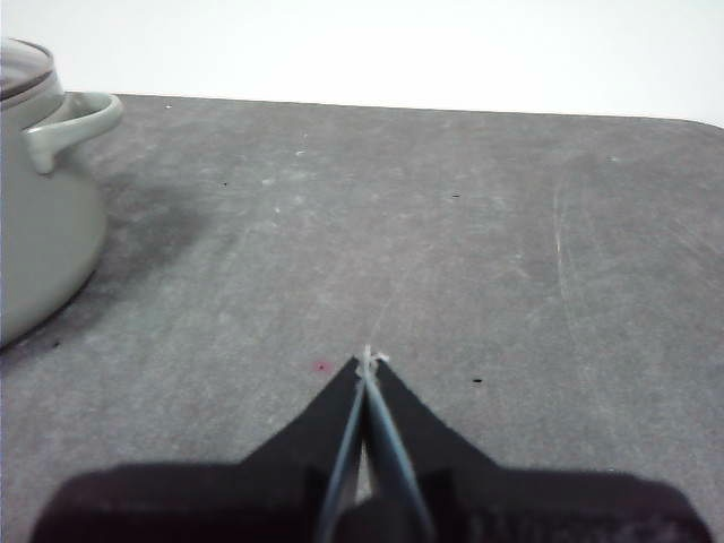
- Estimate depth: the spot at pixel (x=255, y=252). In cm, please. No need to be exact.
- 39cm
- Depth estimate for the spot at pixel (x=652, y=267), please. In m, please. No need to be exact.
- 0.39m
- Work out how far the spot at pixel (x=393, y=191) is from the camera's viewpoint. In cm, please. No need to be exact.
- 49cm
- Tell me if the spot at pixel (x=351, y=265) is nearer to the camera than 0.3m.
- No
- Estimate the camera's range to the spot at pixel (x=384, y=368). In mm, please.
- 126mm
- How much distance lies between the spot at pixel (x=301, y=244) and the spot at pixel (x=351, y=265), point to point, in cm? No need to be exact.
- 5cm
